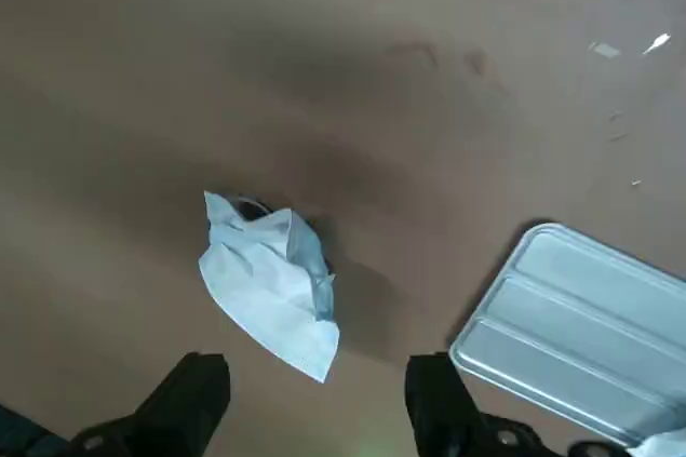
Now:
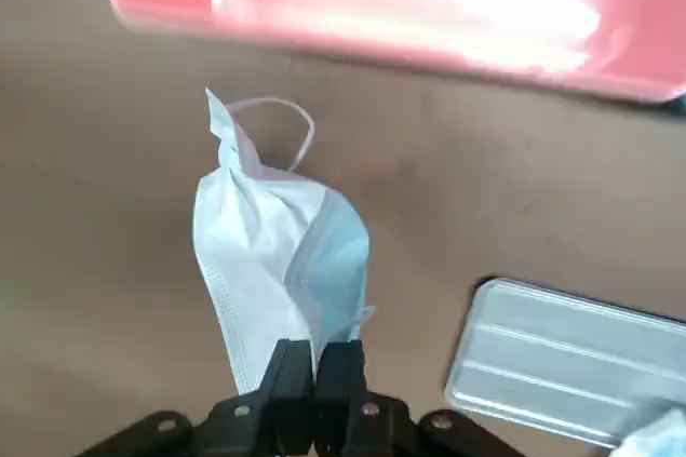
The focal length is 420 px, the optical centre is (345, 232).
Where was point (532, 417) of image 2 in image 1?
[543, 395]
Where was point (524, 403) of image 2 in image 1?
[539, 378]
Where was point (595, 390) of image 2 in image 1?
[626, 378]
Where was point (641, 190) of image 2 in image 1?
out of view
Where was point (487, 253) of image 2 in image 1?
[545, 191]
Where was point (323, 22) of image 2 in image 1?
out of view
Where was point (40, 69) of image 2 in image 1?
out of view
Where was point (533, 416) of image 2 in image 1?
[544, 394]
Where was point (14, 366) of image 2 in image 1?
out of view
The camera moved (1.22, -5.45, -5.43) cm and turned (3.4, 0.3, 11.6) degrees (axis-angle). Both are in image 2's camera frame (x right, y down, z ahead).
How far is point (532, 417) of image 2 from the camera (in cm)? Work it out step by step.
Same point in image 1: (543, 395)
Lens distortion: small
Without the rotation = (543, 395) rotated by (-3.4, -0.3, -11.6) degrees = (577, 379)
Disparity in x = 577 - 532 = 45 px
Pixels from centre = 577 - 345 = 232 px
Depth = (focal length * move right - pixels from centre * move ahead) / disparity = (420 * 1.22 - 232 * (-5.43)) / 45 = (512.4 - (-1259.76)) / 45 = 1772.16 / 45 = 39.4 cm
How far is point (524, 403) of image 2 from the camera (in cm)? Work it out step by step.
Same point in image 1: (539, 378)
Lens distortion: small
Without the rotation = (539, 378) rotated by (-3.4, -0.3, -11.6) degrees = (569, 363)
Disparity in x = 569 - 524 = 45 px
Pixels from centre = 569 - 345 = 224 px
Depth = (focal length * move right - pixels from centre * move ahead) / disparity = (420 * 1.22 - 224 * (-5.43)) / 45 = (512.4 - (-1216.32)) / 45 = 1728.72 / 45 = 38.4 cm
